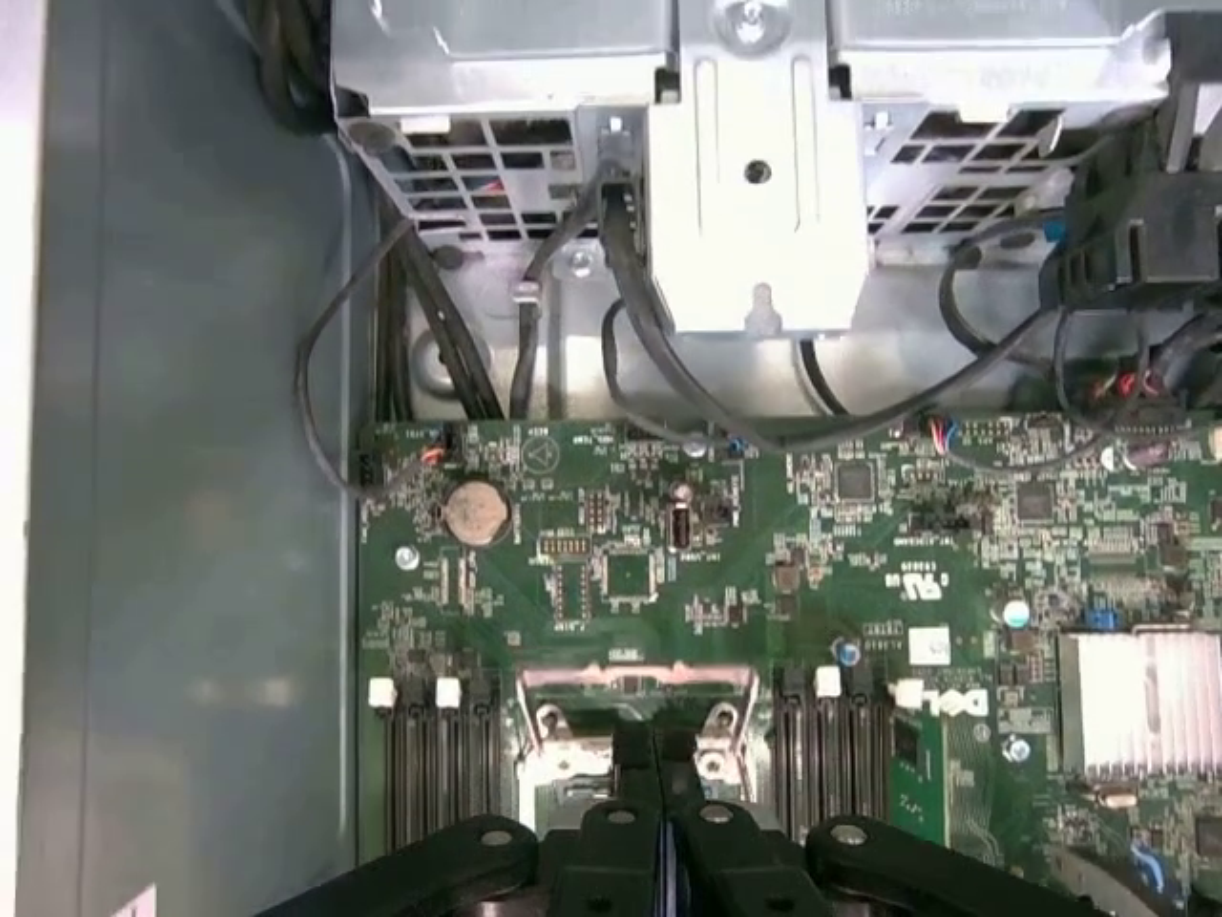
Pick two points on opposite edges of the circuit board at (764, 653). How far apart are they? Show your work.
True size ~ 22.6 cm
Endpoints: (359, 653), (1060, 653)
Size in pixels = 1060 - 359 = 701 px
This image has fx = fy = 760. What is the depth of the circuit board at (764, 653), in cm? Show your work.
Distance from the camera = focal length * true size / size in pixels = 760 * 22.6 / 701 = 24.5 cm
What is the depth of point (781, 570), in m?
0.243
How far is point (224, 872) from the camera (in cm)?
16.7
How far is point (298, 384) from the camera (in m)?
0.208
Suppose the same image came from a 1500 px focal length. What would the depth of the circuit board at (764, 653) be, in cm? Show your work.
Distance from the camera = focal length * true size / size in pixels = 1500 * 22.6 / 701 = 48.4 cm
